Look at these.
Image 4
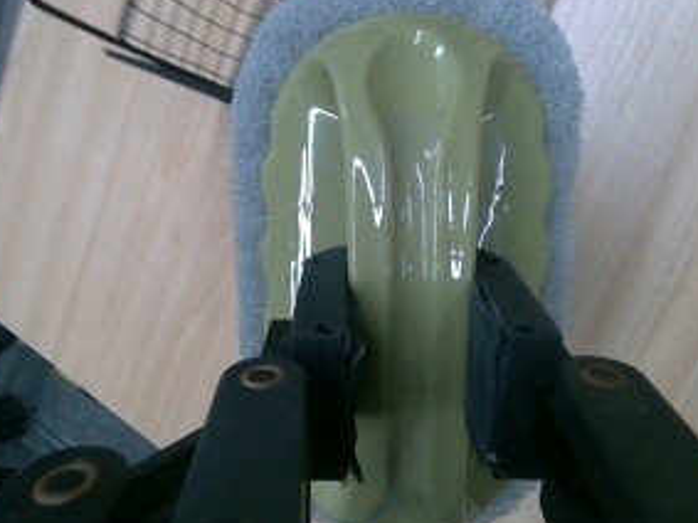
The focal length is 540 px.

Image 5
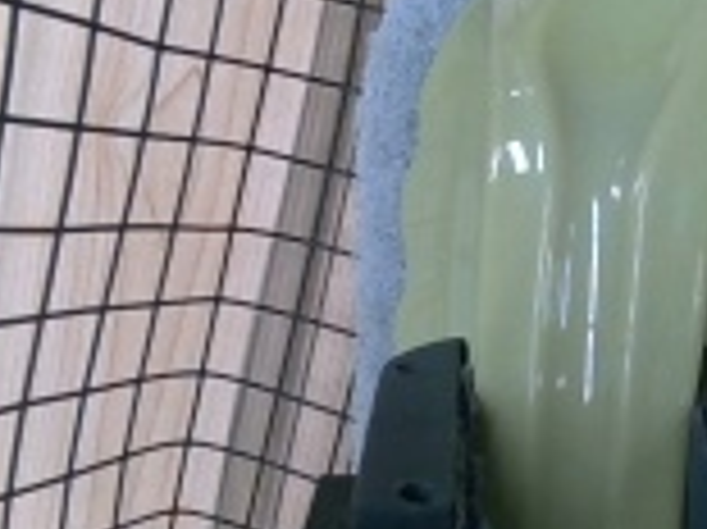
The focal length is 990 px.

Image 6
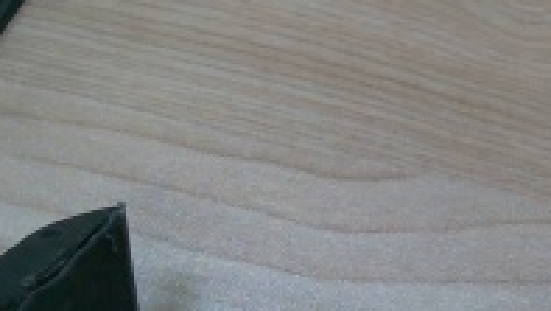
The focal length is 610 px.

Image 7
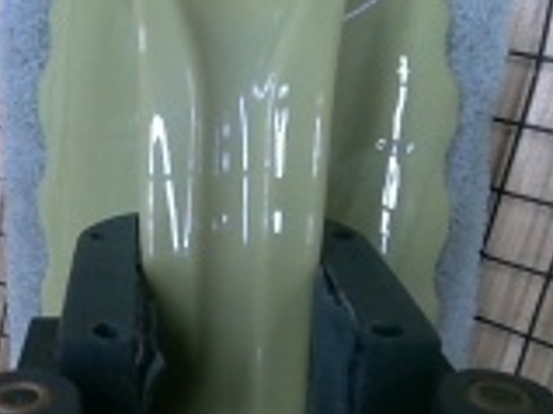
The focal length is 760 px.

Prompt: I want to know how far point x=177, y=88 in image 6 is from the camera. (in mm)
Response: 123 millimeters

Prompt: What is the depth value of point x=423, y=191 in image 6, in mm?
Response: 104 millimeters

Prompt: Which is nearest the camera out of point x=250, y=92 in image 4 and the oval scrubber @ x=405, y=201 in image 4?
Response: the oval scrubber @ x=405, y=201 in image 4

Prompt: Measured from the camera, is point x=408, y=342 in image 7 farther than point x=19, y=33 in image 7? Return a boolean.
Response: false

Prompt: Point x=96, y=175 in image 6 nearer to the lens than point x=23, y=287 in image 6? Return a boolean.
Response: false

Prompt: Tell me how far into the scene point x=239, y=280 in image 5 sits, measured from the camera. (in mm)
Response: 180 millimeters

